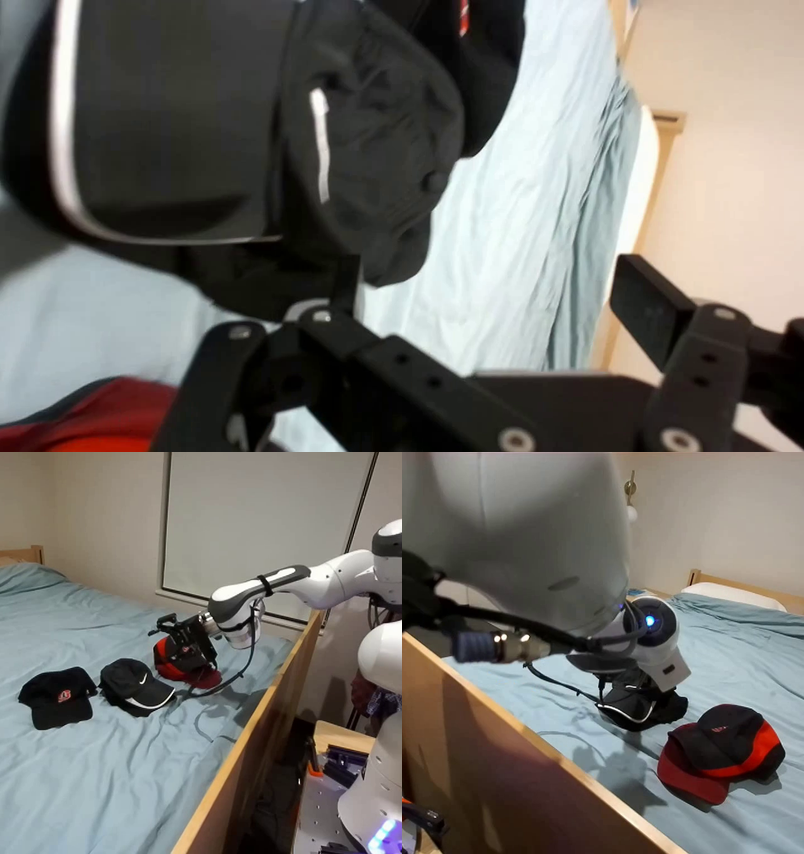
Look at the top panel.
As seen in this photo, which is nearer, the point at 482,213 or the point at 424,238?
the point at 424,238

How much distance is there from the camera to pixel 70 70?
0.166 m

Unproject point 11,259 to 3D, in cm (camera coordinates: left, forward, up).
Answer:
(15.9, 18.7, -1.3)

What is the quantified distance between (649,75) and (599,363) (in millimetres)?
1066

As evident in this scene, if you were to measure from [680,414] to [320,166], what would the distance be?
20.3 cm

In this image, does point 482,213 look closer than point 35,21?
No

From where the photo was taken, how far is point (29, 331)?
0.662ft

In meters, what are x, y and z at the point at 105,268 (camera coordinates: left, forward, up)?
(0.145, 0.225, -0.020)

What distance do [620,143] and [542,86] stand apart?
2.382 ft

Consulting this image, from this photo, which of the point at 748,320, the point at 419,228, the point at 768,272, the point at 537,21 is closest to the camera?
the point at 748,320

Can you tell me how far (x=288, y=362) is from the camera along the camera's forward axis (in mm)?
111

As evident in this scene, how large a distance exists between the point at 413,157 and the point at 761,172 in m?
1.644

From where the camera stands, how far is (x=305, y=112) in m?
0.243

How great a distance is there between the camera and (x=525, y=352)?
3.763ft

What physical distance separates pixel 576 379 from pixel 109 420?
229 mm

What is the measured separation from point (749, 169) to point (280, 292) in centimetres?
172.9

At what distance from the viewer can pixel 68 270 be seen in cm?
21.0

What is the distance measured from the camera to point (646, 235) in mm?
1614

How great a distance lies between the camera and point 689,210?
1.564 m

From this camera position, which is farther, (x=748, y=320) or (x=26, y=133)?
(x=26, y=133)

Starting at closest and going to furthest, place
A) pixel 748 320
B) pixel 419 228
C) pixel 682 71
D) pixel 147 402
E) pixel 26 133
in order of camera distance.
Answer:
pixel 748 320
pixel 26 133
pixel 147 402
pixel 419 228
pixel 682 71

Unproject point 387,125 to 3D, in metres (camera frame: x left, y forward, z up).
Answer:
(0.011, 0.294, 0.066)

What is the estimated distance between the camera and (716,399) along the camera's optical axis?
0.080 metres
